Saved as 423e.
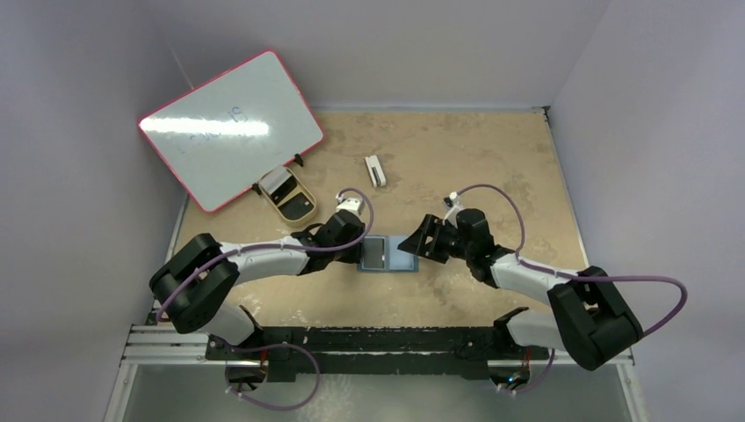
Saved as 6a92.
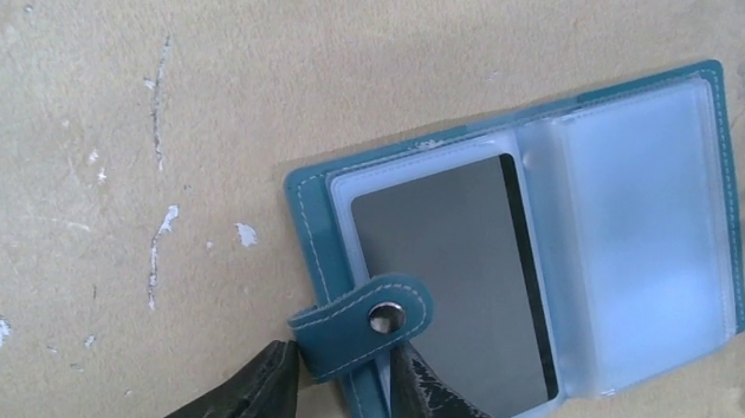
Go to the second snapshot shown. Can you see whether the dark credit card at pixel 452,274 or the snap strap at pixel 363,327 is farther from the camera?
dark credit card
